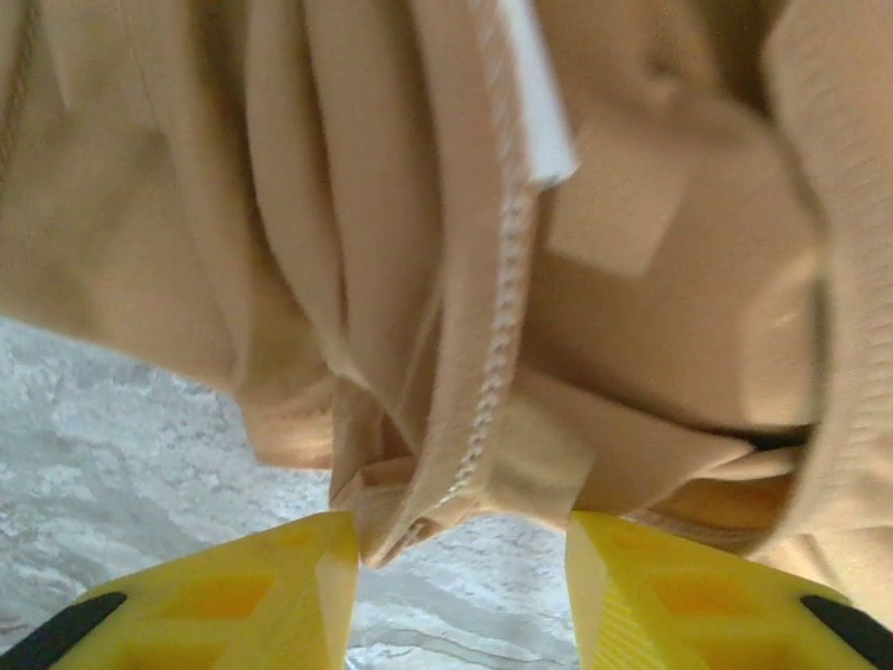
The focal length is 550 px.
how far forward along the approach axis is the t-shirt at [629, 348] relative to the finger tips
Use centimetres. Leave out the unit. 1.0
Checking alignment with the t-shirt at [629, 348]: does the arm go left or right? right
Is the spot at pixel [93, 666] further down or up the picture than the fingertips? down
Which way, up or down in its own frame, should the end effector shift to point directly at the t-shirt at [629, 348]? up
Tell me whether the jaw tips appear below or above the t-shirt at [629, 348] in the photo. below
